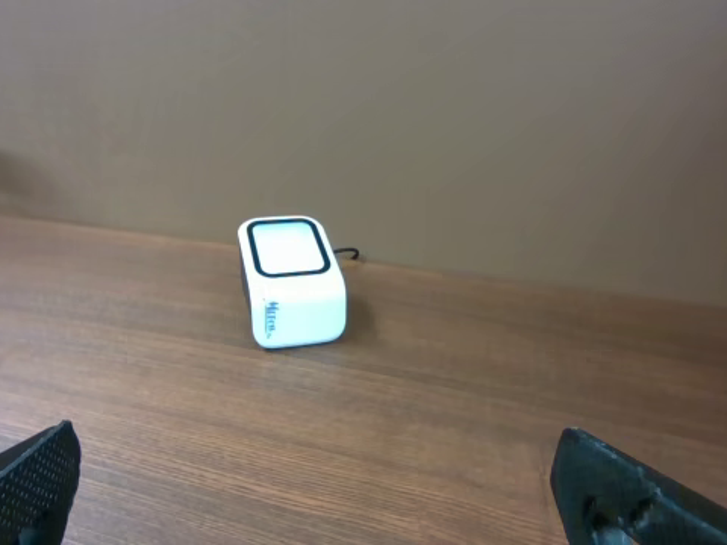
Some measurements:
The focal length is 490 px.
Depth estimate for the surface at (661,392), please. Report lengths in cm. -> Somewhere near 44.5 cm.
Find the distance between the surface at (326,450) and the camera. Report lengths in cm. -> It's roughly 34.7 cm from the lens.
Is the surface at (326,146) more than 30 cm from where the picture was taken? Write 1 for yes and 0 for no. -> 1
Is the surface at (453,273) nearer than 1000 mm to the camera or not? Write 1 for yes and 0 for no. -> 1
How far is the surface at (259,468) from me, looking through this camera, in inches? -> 12.8 in or so.
